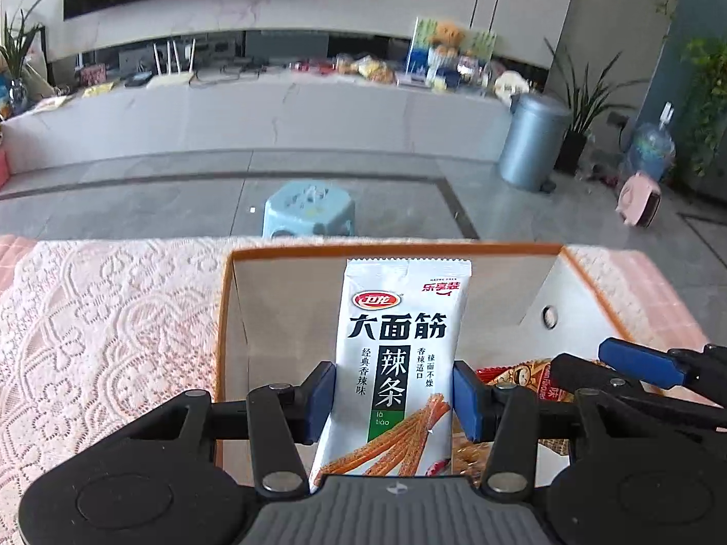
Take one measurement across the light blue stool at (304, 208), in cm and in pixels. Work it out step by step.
Actual span ≈ 23.6 cm
Opposite edges: (264, 209), (354, 207)
Span in the image = √((354 - 264)² + (209 - 207)²) = 90 px
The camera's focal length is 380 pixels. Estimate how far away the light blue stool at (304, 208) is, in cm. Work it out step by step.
Depth = focal length · actual span / span in the image = 380 · 23.6 / 90 = 99.6 cm
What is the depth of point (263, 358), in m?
0.32
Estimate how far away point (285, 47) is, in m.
1.43
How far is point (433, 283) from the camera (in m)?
0.15
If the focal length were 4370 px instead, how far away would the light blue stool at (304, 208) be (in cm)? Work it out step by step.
Depth = focal length · actual span / span in the image = 4370 · 23.6 / 90 = 1145.9 cm
